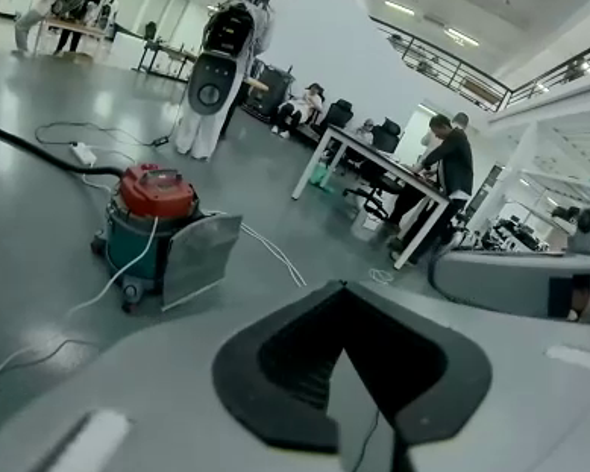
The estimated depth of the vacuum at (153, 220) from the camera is 0.67 metres.
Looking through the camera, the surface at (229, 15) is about 1.10 metres away.
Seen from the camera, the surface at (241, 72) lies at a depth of 1.45 metres.
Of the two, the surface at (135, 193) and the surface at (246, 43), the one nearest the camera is the surface at (135, 193).
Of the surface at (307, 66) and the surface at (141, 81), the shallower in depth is the surface at (141, 81).
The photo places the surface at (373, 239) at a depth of 2.16 metres.
